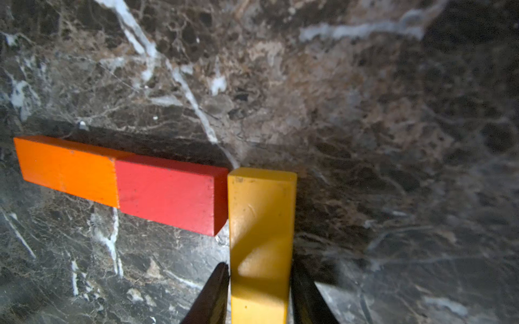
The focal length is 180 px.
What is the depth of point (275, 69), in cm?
7.9
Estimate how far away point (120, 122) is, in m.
0.109
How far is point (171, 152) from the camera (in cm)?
10.3
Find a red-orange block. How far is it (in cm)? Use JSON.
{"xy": [172, 192], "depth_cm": 9.1}
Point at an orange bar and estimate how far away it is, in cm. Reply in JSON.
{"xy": [69, 166], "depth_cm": 10.9}
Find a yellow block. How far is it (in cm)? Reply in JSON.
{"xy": [262, 190], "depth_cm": 7.5}
